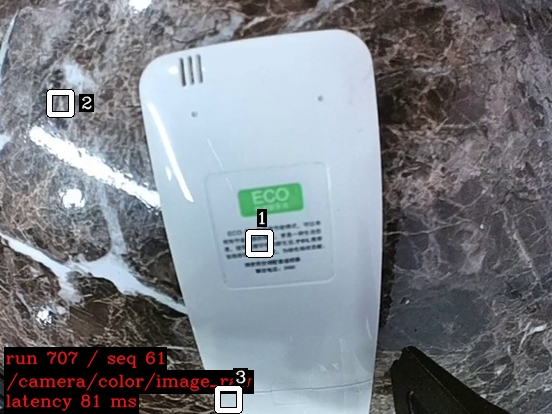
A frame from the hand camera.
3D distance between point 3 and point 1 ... 2.4 inches
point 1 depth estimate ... 3.1 inches
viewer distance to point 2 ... 3.4 inches
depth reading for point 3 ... 3.9 inches
